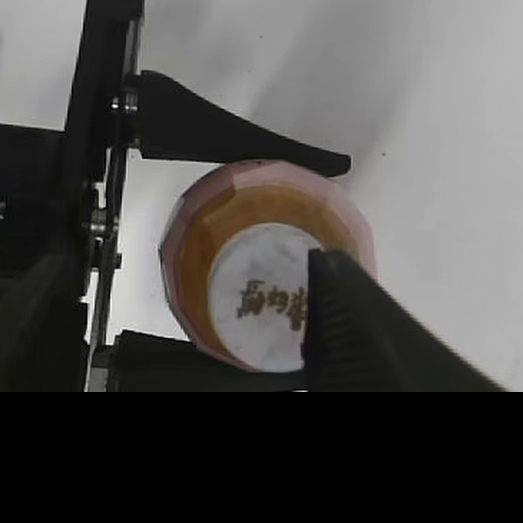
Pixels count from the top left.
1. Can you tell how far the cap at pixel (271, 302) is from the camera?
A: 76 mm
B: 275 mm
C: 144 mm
C
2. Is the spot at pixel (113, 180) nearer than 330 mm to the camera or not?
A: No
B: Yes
B
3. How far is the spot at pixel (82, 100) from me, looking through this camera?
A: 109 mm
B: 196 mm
B
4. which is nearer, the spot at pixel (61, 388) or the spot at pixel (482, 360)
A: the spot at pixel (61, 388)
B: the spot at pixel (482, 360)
A
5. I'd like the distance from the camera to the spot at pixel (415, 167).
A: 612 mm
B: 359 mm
B
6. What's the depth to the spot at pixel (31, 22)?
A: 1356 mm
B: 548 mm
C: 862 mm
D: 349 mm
D
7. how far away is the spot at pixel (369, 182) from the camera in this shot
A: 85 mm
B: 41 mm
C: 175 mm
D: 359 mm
D
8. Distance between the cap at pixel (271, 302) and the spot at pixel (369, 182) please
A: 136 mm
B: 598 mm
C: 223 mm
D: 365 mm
C
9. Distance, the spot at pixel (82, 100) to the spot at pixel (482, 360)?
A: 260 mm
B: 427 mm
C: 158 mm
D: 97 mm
A
